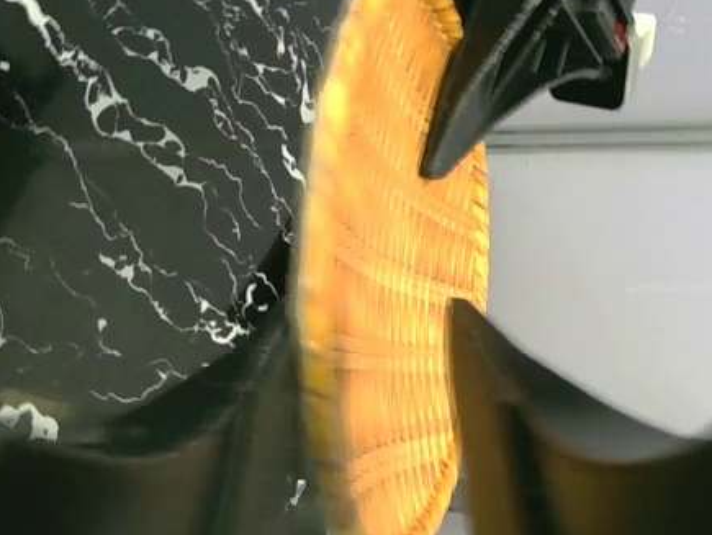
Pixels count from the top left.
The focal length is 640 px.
The point at (681, 17) has a depth from the camera of 69.6 centimetres.
As for the point at (374, 270) and the point at (493, 116), the farther away is the point at (493, 116).
Comparing the point at (594, 386) with the point at (369, 112), the nearer to the camera is the point at (369, 112).
